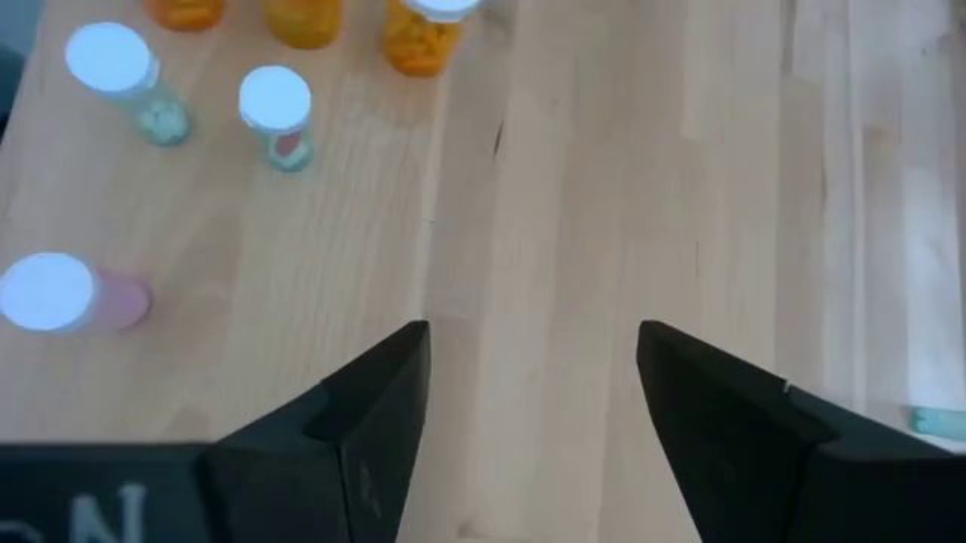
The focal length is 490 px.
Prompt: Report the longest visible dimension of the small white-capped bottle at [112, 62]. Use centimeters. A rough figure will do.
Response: I'd put the small white-capped bottle at [112, 62] at 6 centimeters.

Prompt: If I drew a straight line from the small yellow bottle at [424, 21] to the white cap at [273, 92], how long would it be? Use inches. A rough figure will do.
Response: Estimated: 3 inches.

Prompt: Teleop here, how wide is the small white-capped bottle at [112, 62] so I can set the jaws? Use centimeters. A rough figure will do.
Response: The small white-capped bottle at [112, 62]: about 2 centimeters.

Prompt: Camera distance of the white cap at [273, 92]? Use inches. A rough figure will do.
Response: It's roughly 8 inches from the lens.

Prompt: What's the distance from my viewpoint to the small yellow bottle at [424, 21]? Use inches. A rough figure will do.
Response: Looks like 9 inches.

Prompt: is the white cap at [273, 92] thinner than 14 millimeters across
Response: No

